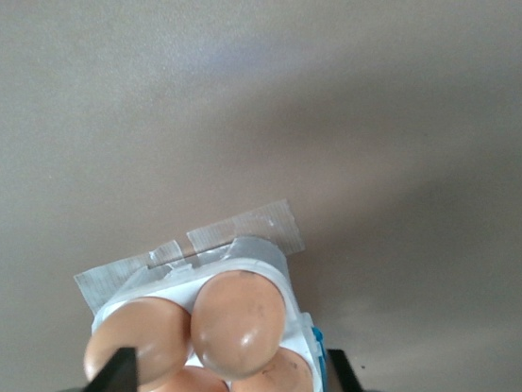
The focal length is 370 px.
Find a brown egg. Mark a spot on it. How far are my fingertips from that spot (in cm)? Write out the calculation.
Where the fingertips would meet: at (234, 361), depth ≈ 16.4 cm
Brown egg: at (154, 325), depth ≈ 15.4 cm
Ahead = object depth - fingertip depth = 15.4 - 16.4 = -1.0 cm
Right of the fingertips ≈ -3.3 cm
Down from the fingertips ≈ -1.9 cm
Distance = sqrt(ahead^2 + right^2 + down^2) = sqrt((-1.0)^2 + (-3.3)^2 + (-1.9)^2) = 3.9 cm
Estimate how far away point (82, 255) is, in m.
0.203
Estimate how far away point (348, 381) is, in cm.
12.4
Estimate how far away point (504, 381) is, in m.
0.218
